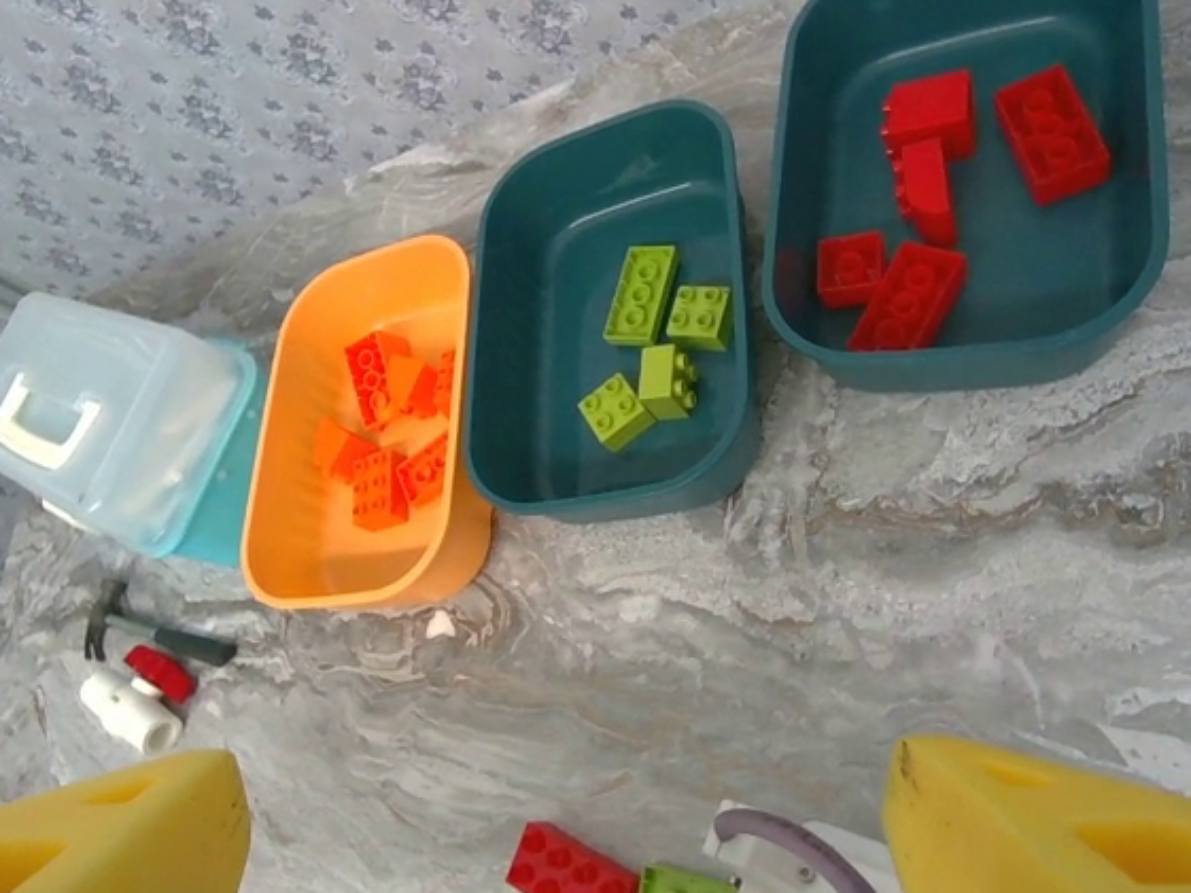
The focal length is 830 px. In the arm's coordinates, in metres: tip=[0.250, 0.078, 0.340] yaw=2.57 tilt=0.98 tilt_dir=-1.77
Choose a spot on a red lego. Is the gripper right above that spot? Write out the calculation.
Red lego: pixel (563, 874)
Spot straight below the gripper: (936, 831)
Offset right in the image ≈ -0.171 m
Offset up in the image ≈ -0.015 m
Image right, in the arm's axes = (cos(yaw), sin(yaw)) = (cos(2.57), sin(2.57)) = (-0.841, 0.541)
Image up, in the arm's axes = (-sin(yaw), cos(yaw)) = (-0.541, -0.841)
Move = offset right · image right + offset up · image up = -0.171 · (-0.841, 0.541) + (-0.015) · (-0.541, -0.841) = (0.152, -0.080) m
Goal = tip + move = (0.250, 0.078) + (0.152, -0.080) = (0.402, -0.002) m
Distance to move = √(0.152² + (-0.080)²) = 0.172 m
Lined up (within 0.02 m)? 0.172 ≥ 0.02, so no
